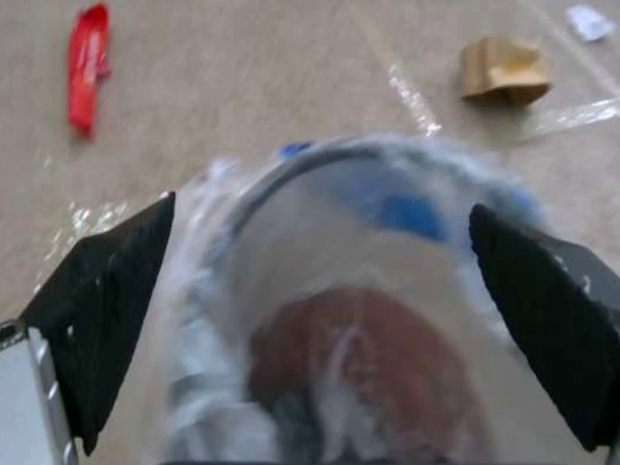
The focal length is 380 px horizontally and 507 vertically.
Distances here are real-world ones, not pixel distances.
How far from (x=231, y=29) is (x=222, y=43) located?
38 mm

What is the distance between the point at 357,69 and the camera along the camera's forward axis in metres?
0.696

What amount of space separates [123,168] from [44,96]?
158 mm

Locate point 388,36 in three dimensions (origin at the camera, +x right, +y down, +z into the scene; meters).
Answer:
(0.159, -0.300, 0.771)

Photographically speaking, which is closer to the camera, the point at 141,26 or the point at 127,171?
the point at 127,171

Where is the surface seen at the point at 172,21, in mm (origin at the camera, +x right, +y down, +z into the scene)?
(-244, -283, 656)

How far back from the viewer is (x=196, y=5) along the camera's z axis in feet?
2.266

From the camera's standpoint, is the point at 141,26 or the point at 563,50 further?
the point at 563,50

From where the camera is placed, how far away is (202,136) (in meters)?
0.546

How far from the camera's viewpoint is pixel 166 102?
0.562m

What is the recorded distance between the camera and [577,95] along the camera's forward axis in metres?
0.815

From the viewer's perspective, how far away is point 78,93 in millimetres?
517

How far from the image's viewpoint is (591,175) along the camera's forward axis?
2.282 feet

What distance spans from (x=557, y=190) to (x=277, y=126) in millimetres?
477

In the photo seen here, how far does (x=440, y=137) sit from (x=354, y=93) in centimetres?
15.8

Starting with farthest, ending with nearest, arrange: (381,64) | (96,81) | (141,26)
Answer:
(381,64), (141,26), (96,81)

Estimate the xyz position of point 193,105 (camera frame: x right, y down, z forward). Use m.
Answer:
(-0.179, -0.146, 0.570)

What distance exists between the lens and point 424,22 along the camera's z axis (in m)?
0.828

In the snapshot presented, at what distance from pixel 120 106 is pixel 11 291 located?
0.244 m

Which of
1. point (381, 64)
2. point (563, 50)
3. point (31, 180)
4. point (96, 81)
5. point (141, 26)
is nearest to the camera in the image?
point (31, 180)

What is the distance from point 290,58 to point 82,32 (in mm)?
336

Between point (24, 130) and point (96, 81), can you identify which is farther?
point (96, 81)

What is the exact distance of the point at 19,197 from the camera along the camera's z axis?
1.419 ft
